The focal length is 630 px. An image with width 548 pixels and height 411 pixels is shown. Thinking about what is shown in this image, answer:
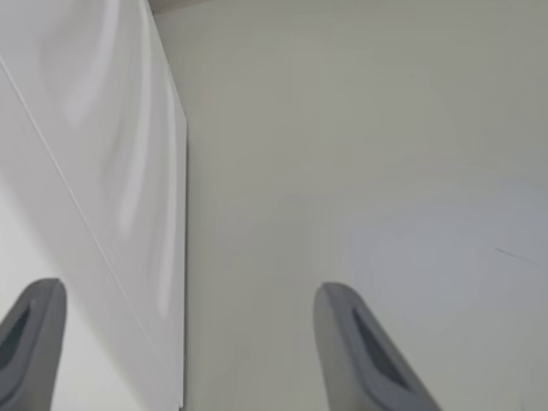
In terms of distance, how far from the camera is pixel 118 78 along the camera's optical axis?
0.43 meters

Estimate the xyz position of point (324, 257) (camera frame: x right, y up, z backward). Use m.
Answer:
(0.041, -0.044, -0.532)

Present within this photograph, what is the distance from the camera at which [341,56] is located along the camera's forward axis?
740mm

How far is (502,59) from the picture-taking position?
2.217ft

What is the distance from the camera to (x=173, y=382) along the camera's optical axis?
432 millimetres

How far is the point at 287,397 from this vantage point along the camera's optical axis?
1.459 ft

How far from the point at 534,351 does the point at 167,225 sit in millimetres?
273

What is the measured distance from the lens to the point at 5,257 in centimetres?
26.3

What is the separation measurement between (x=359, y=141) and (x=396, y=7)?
0.25 meters

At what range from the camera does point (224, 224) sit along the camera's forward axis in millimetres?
579

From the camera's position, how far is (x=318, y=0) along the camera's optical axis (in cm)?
84.6

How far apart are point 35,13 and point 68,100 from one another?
0.163 feet

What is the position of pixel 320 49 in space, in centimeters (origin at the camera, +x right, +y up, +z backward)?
(5.5, 18.6, -75.9)

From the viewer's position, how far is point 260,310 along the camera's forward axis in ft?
1.65

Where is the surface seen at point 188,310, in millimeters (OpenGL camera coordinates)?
(-70, -87, -515)
